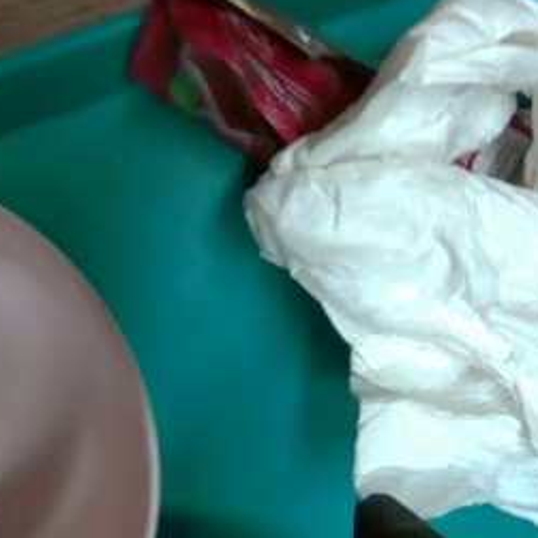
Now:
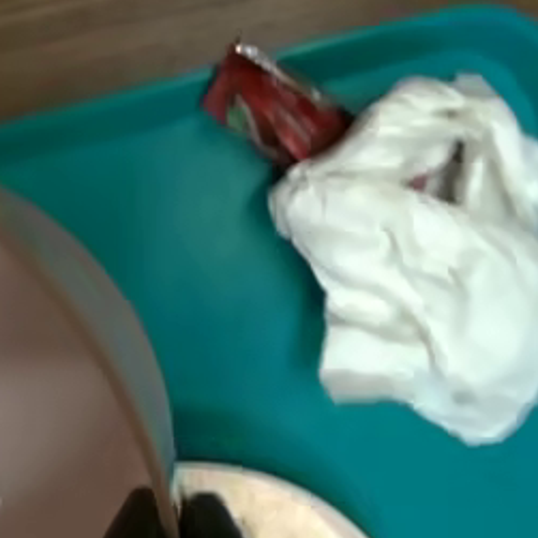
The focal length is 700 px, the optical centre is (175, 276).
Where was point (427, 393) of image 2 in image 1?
[512, 479]
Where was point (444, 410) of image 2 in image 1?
[535, 498]
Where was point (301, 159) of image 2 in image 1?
[292, 139]
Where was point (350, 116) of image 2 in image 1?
[362, 68]
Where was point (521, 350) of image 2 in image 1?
out of view
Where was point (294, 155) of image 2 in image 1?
[281, 134]
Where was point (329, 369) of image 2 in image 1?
[368, 469]
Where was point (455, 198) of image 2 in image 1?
[524, 181]
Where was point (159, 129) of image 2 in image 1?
[70, 118]
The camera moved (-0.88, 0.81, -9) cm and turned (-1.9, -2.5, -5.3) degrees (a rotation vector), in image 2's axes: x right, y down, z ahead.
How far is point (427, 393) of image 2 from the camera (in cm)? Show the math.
Match in image 1: (512, 479)
Lens distortion: small
With the camera's turn undone = (512, 479) rotated by (1.9, 2.5, 5.3) degrees = (527, 490)
Parallax in x = 527 − 427 = 100 px
Pixels from centre = 527 − 175 = 352 px
Depth = (focal length × move right − pixels from centre × move ahead) ÷ parallax = (700 × (-0.88) − 352 × (-9)) ÷ 100 = (-616 − (-3168)) ÷ 100 = 2552 ÷ 100 = 25.5 cm
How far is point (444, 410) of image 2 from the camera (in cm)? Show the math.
Match in image 1: (535, 498)
Lens distortion: small
With the camera's turn undone = (535, 498) rotated by (1.9, 2.5, 5.3) degrees = (549, 511)
Parallax in x = 549 − 444 = 105 px
Pixels from centre = 549 − 175 = 374 px
Depth = (focal length × move right − pixels from centre × move ahead) ÷ parallax = (700 × (-0.88) − 374 × (-9)) ÷ 105 = (-616 − (-3366)) ÷ 105 = 2750 ÷ 105 = 26.2 cm
